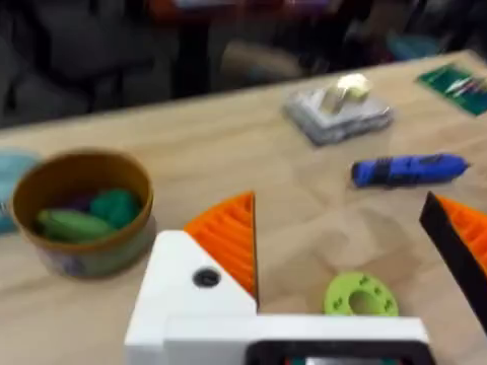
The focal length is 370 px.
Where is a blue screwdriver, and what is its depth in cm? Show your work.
Position in the image: (422, 168)
Opposite edges: (408, 155), (411, 184)
Size in pixels = √((411 − 408)² + (184 − 155)²) = 29 px
True size ≈ 4.8 cm
Depth = focal length × true size ÷ size in pixels = 370 × 4.8 ÷ 29 = 61.2 cm
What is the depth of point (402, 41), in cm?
257.4
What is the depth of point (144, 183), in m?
0.441
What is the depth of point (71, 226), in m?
0.404
